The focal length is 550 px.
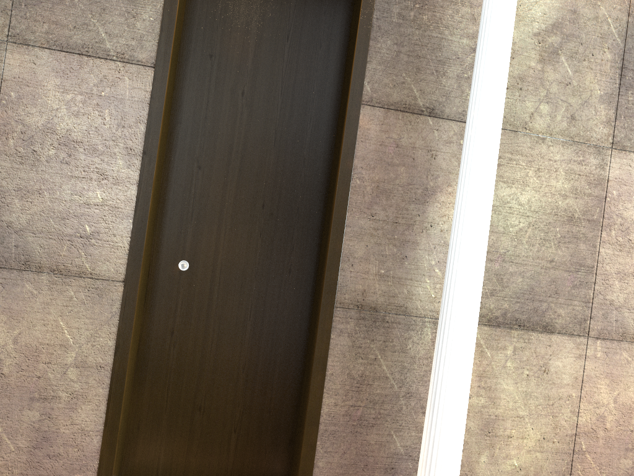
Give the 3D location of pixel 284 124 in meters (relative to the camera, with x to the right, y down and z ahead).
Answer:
(-0.17, -0.60, 2.88)

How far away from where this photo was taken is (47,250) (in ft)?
8.14

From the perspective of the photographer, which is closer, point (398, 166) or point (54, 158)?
point (54, 158)

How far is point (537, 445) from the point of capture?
112 inches

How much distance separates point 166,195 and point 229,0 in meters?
1.06

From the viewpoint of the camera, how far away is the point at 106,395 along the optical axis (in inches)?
99.4

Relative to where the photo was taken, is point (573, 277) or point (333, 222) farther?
point (573, 277)

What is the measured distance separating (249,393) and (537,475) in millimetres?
1555

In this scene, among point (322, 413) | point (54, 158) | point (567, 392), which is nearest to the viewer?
point (54, 158)

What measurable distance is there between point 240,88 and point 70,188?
38.2 inches

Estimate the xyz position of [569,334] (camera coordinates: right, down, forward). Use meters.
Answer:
(1.33, 0.51, 2.88)

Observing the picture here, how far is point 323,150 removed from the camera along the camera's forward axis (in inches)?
115

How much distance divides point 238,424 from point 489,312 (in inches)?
55.9

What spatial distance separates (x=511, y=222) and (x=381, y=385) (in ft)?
3.48

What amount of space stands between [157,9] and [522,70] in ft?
6.01

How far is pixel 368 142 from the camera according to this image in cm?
270

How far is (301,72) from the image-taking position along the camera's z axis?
289 cm

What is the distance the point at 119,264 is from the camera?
2530 mm

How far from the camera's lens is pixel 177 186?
2.80m

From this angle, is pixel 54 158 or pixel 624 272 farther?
pixel 624 272

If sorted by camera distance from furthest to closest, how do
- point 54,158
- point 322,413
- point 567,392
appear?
point 567,392 → point 322,413 → point 54,158

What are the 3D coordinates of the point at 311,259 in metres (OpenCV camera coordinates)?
(-0.03, 0.11, 2.90)

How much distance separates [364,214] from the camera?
8.87ft
